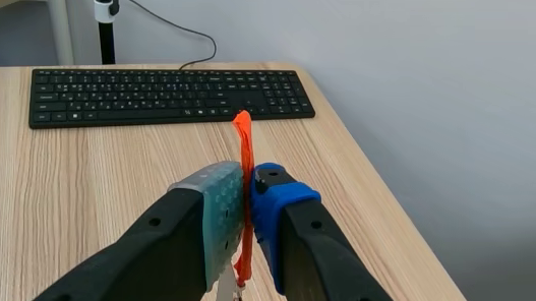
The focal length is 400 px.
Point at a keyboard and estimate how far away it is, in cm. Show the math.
Position in the image: (74, 97)
Opposite edges: (31, 99), (308, 99)
Size in pixels = 308 - 31 = 277 px
True size ≈ 41.7 cm
Depth = focal length * true size / size in pixels = 400 * 41.7 / 277 = 60.2 cm
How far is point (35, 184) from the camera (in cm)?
46.7
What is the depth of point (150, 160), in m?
0.534
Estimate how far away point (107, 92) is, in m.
0.584
